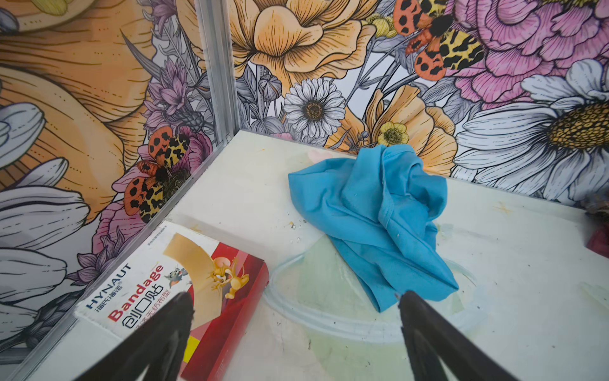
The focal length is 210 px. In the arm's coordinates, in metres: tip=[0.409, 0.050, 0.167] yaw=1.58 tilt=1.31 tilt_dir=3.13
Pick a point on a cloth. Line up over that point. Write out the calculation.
Cloth: at (371, 200)
Where the gripper would land: (282, 377)
Gap right in the image ≈ 0.105 m
Gap up in the image ≈ 0.156 m
Image right, in the arm's axes = (cos(yaw), sin(yaw)) = (cos(1.58), sin(1.58)) = (-0.009, 1.000)
Image up, in the arm's axes = (-sin(yaw), cos(yaw)) = (-1.000, -0.009)
Move = gap right · image right + gap up · image up = 0.105 · (-0.009, 1.000) + 0.156 · (-1.000, -0.009) = (-0.157, 0.104) m
New position = tip + move = (0.409, 0.050) + (-0.157, 0.104) = (0.252, 0.154) m
Length of the move = √((-0.157)² + 0.104²) = 0.188 m
Lined up before moving (within 0.02 m)? 0.188 ≥ 0.02, so no
